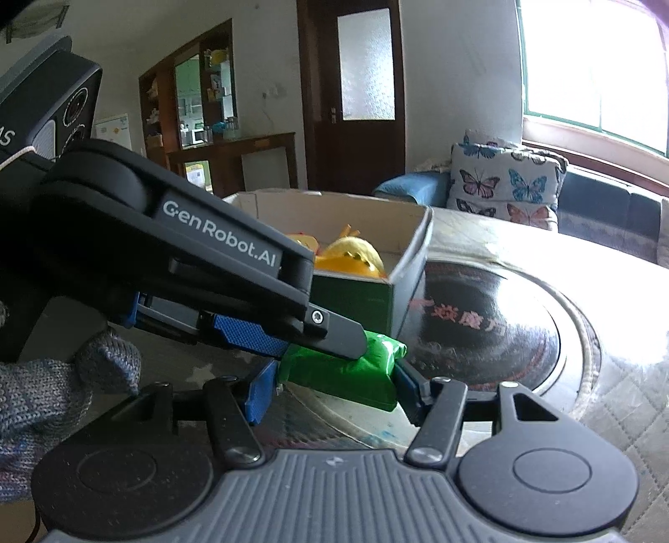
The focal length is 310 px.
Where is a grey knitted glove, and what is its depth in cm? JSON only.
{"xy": [108, 370], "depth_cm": 8.1}
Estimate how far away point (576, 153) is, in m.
1.489
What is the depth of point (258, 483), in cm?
4.8
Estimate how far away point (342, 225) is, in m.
0.393
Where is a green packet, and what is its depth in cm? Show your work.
Location: (361, 381)
Opposite edges: (288, 347), (391, 374)
Span in pixels = √((391 - 288)² + (374 - 347)²) = 106 px
Real span ≈ 4.7 cm
Distance = focal length × real span / span in pixels = 310 × 4.7 / 106 = 13.7 cm
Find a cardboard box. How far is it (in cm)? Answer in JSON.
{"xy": [398, 229], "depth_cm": 36.3}
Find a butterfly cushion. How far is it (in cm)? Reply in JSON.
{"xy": [514, 185], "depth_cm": 129.9}
